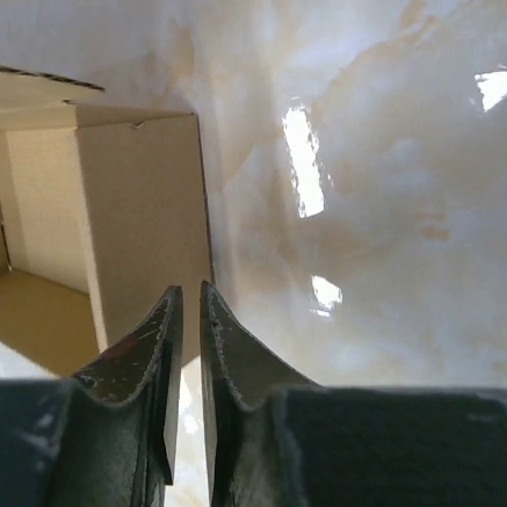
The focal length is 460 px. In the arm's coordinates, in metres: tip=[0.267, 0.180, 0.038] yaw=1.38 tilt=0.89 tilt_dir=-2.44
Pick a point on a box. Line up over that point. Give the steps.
Box: at (57, 204)
Where the gripper would land: (243, 268)
Offset right in the picture: about -0.122 m
Offset up in the picture: about -0.001 m
Picture right, in the arm's axes = (cos(yaw), sin(yaw)) = (cos(1.38), sin(1.38)) = (0.190, 0.982)
Picture up, in the arm's axes = (-sin(yaw), cos(yaw)) = (-0.982, 0.190)
Move = offset right * picture right + offset up * picture up = -0.122 * (0.190, 0.982) + (-0.001) * (-0.982, 0.190) = (-0.022, -0.120) m
New position = tip + move = (0.267, 0.180) + (-0.022, -0.120) = (0.245, 0.060) m
Length of the move = sqrt((-0.022)^2 + (-0.120)^2) = 0.122 m
Lined up already (within 0.02 m)? 0.122 >= 0.02, so no
